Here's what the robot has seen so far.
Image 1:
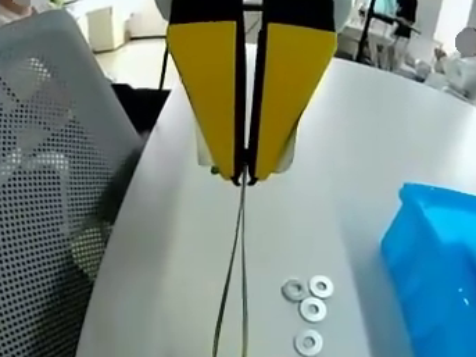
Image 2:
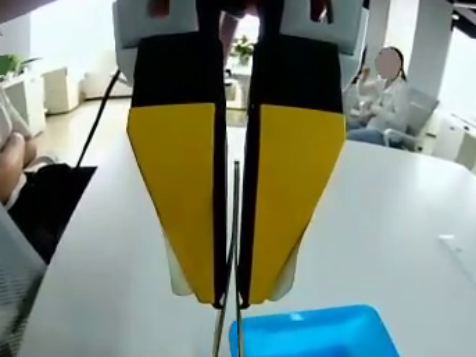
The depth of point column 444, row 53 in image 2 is 327.0 centimeters.
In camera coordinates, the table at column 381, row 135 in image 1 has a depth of 34.6 centimeters.
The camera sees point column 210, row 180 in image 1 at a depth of 23.6 centimeters.
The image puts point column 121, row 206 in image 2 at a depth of 38.7 centimeters.
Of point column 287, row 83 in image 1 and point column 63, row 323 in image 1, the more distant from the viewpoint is point column 63, row 323 in image 1.
